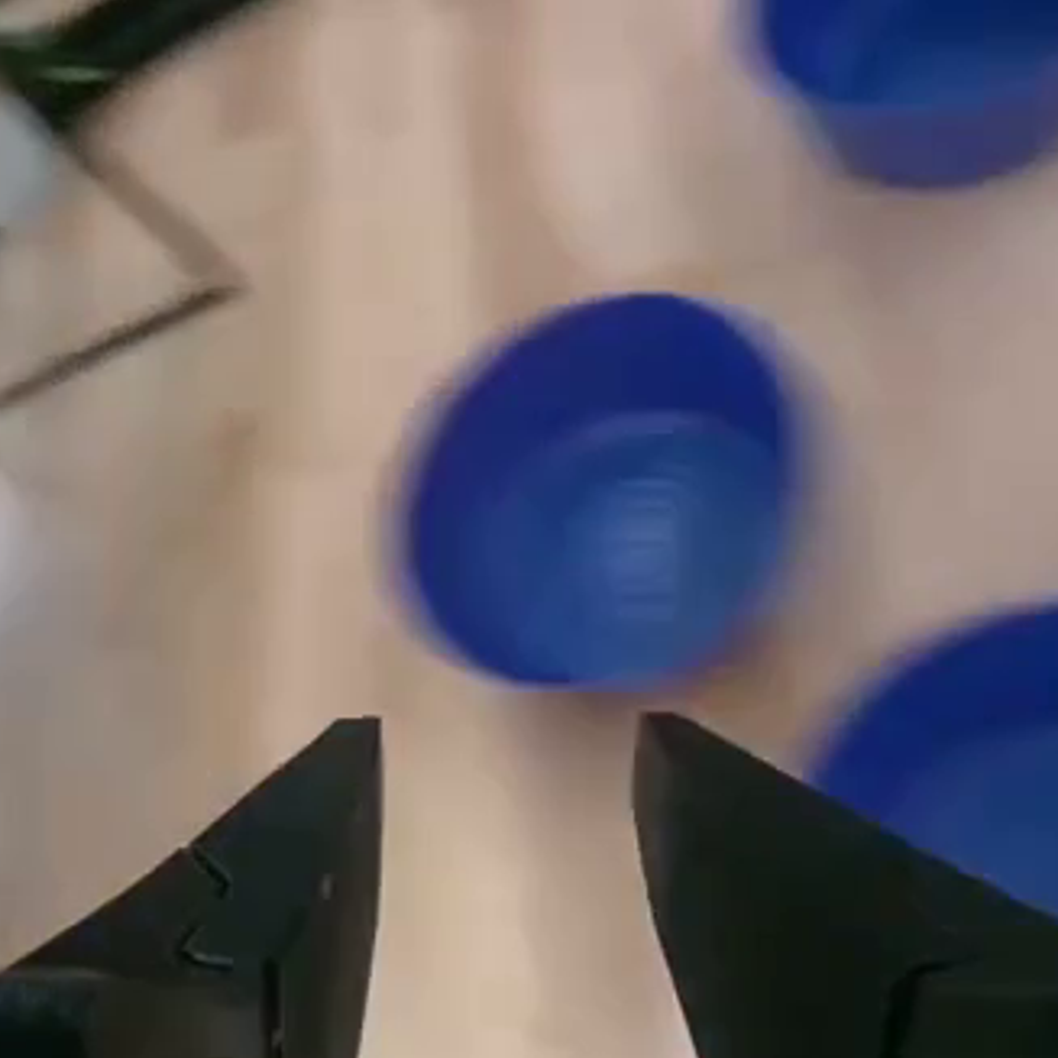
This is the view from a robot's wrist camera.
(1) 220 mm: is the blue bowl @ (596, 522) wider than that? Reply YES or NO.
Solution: NO
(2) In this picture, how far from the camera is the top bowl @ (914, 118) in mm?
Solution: Close to 278 mm.
